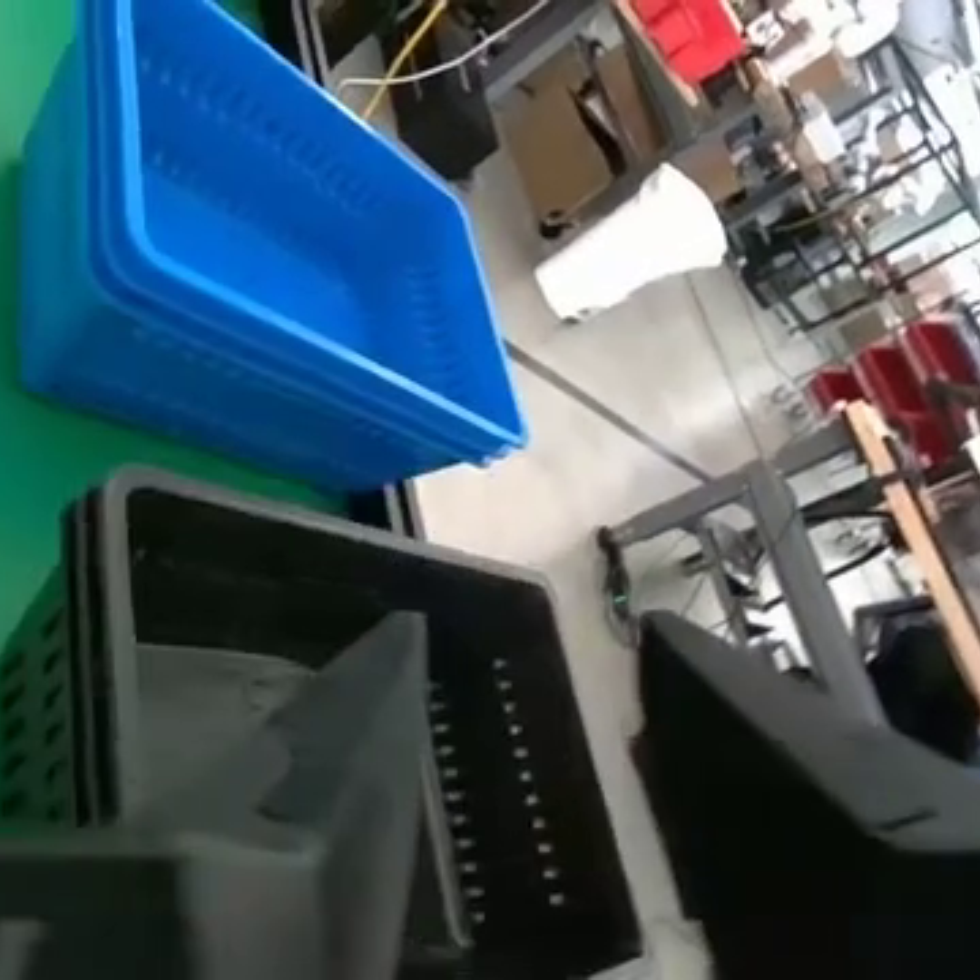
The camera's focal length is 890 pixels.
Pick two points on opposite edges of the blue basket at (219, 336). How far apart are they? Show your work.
Actual size ≈ 14.9 cm
Edges: (25, 166), (487, 313)
Size in pixels = √((487 − 25)² + (313 − 166)²) = 485 px
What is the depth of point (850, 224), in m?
4.761
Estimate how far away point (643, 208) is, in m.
2.958
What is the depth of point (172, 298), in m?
0.190
